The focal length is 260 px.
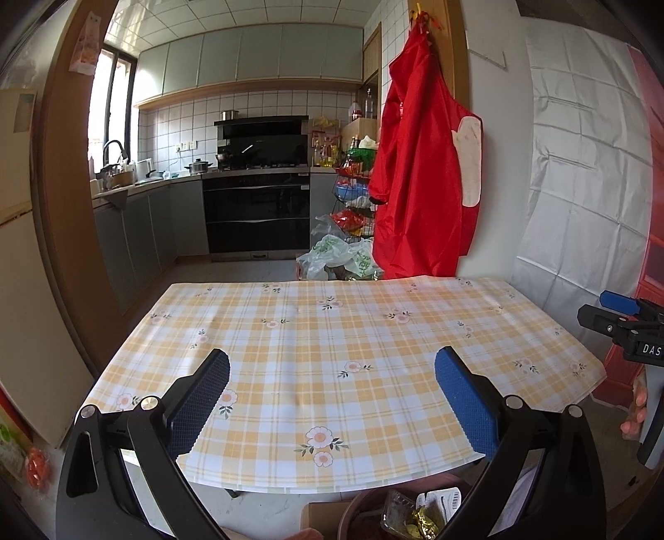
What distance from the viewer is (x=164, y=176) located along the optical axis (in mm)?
1813

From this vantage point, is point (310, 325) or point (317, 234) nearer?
point (310, 325)

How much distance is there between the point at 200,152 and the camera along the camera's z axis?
2.142 metres

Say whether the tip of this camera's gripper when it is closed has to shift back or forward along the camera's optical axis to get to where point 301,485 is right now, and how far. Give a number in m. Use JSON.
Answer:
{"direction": "forward", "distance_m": 0.119}

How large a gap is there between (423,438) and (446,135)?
75.6 cm

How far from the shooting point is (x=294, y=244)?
7.116ft

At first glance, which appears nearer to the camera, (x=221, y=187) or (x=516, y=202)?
(x=516, y=202)

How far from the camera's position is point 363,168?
4.664 ft

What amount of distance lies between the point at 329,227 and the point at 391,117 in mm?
995

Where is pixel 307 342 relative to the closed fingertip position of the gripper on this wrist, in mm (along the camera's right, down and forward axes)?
(-48, 105, 394)

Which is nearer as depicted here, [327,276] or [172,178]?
[327,276]

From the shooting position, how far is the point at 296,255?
220.0 centimetres

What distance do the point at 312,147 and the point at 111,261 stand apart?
196.3 centimetres

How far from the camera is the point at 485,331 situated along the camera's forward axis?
1.812 feet

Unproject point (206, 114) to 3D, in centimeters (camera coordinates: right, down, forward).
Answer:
(-125.9, -164.4, 198.3)

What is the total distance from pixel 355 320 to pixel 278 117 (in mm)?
2193

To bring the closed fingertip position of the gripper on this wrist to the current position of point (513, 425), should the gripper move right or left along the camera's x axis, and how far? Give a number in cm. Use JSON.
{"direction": "right", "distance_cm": 5.8}

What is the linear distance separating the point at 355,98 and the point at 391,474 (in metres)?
2.718

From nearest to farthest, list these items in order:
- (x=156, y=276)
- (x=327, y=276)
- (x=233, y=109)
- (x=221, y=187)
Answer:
(x=327, y=276), (x=156, y=276), (x=221, y=187), (x=233, y=109)

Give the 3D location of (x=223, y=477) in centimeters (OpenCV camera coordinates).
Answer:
(-14.4, 27.2, 24.4)

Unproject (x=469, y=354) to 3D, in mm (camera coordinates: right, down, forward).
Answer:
(306, 171, 482)

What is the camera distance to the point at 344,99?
2.138m

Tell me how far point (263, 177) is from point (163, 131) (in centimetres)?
145.7

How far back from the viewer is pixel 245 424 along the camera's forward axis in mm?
332

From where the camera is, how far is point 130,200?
1205mm

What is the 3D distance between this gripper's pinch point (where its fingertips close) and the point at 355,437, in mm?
283

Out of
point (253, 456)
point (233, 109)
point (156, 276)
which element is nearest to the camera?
point (253, 456)
